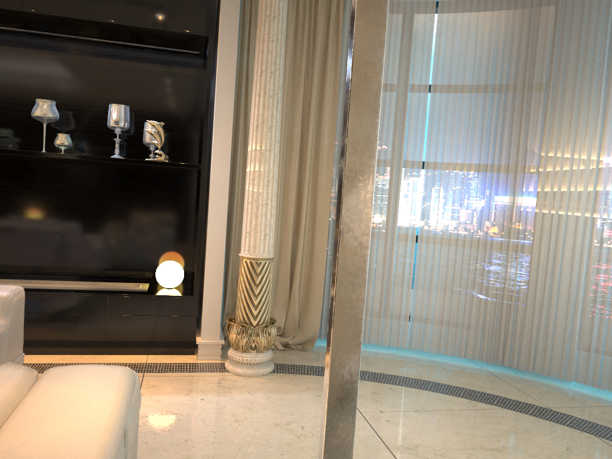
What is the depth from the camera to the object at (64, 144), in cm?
385.7
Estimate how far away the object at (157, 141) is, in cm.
386.4
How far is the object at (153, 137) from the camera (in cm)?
409.5
